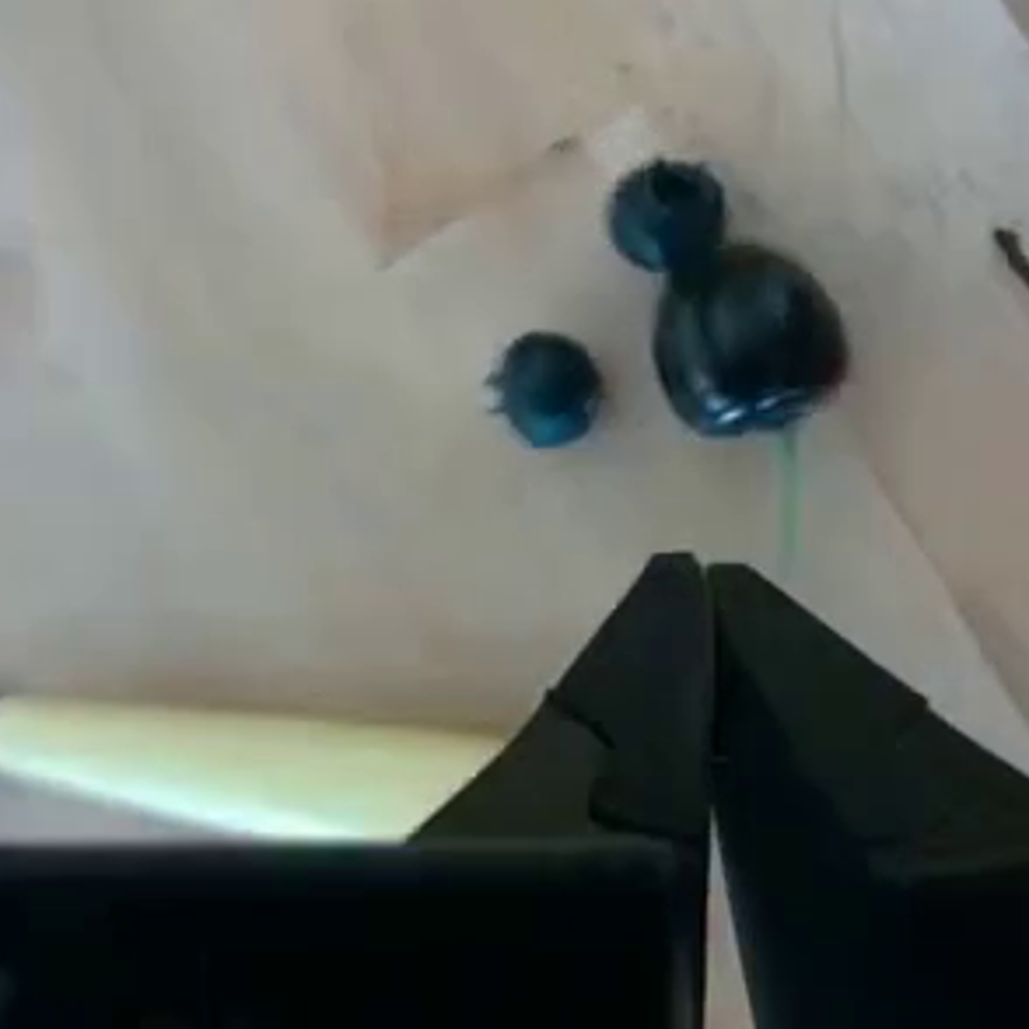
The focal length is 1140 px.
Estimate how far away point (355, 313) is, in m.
0.163
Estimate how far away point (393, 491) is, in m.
0.163
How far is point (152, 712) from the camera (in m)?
0.167
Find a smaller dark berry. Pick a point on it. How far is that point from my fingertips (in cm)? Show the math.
Where the fingertips would meet: at (703, 608), depth ≈ 11.0 cm
Smaller dark berry: at (544, 383), depth ≈ 15.1 cm
Forward = object depth - fingertip depth = 15.1 - 11.0 = 4.1 cm
Right of the fingertips ≈ -1.7 cm
Down from the fingertips ≈ -2.3 cm
Straight-line distance = sqrt(forward^2 + right^2 + down^2) = sqrt(4.1^2 + (-1.7)^2 + (-2.3)^2) = 5.0 cm
